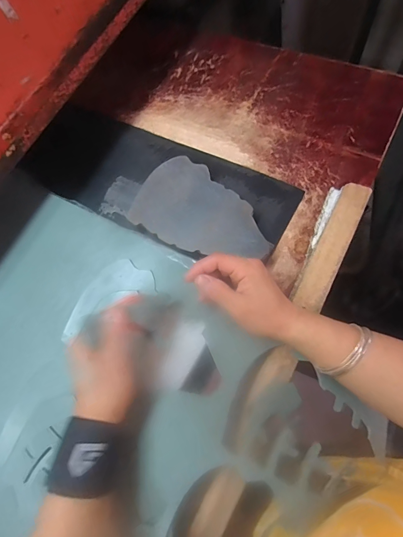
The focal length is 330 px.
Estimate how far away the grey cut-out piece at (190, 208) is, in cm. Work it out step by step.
Endpoints: (145, 180), (270, 253)
True span ~ 19.0 cm
Span in the image = sqrt((270 - 145)**2 + (253 - 180)**2) = 145 px
Distance from the camera = focal length * true span / span in the image = 330 * 19.0 / 145 = 43.2 cm
